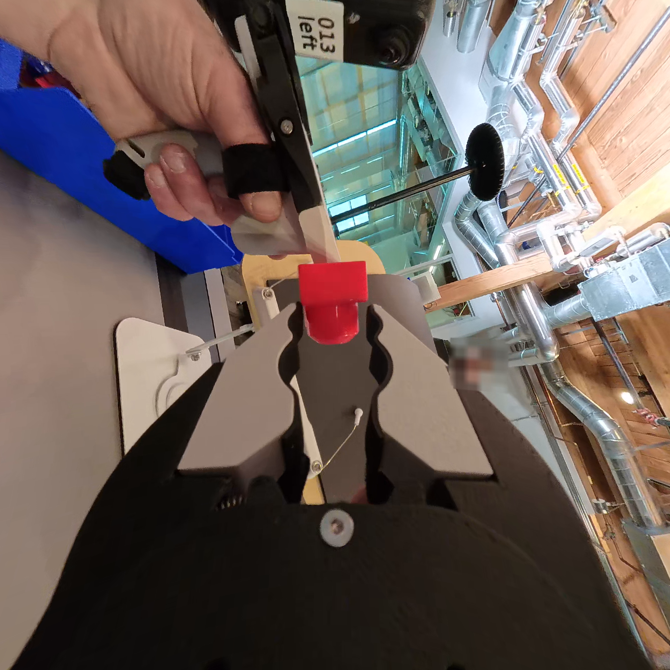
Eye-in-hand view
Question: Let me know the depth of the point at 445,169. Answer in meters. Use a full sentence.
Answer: Along the camera's viewing axis, the point at 445,169 is 3.95 m out.

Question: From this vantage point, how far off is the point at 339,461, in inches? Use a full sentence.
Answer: Along the camera's viewing axis, the point at 339,461 is 13 in out.

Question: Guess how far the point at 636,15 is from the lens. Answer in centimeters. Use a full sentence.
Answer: In camera coordinates, the point at 636,15 has a depth of 202 cm.

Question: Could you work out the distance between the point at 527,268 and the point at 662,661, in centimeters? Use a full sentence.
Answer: A straight line from the point at 527,268 to the point at 662,661 would be 503 cm long.

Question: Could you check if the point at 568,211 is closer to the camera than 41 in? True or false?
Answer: False.

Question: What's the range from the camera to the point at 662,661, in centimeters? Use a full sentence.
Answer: The camera sees the point at 662,661 at a depth of 334 cm.

